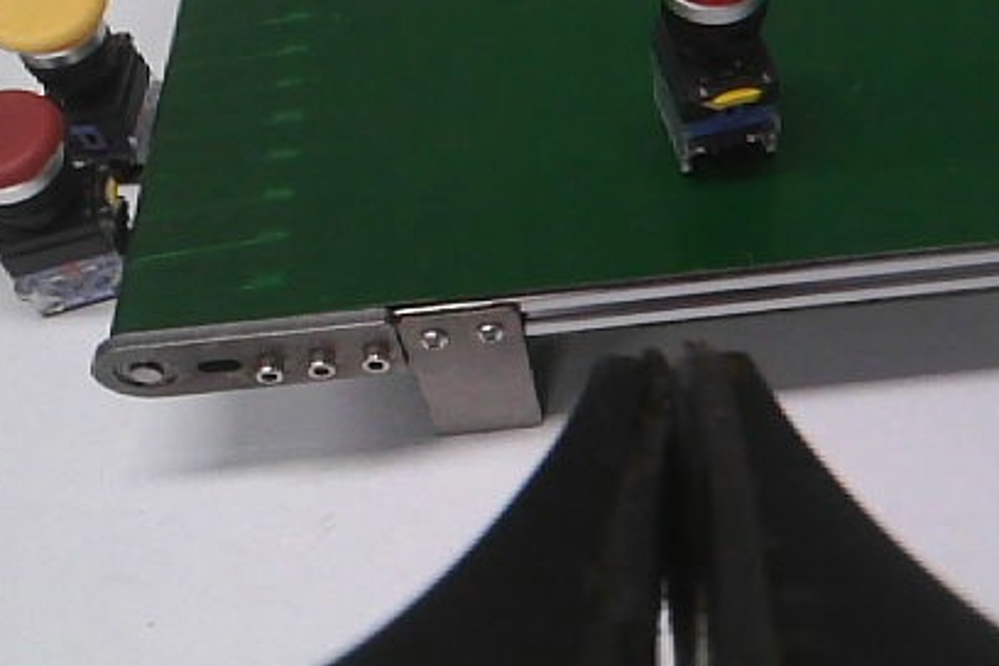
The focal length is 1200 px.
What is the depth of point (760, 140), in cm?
34.9
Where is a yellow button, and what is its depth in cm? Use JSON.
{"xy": [57, 37], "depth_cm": 38.9}
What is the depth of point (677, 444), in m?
0.109
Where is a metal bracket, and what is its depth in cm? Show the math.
Position in the image: (478, 368)
Endpoints: (414, 379), (528, 358)
Size in the image = sqrt((528 - 414)^2 + (379 - 358)^2) = 116 px
True size ≈ 3.4 cm
Depth = focal length * true size / size in the image = 1200 * 3.4 / 116 = 35.2 cm
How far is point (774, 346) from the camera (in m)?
0.399
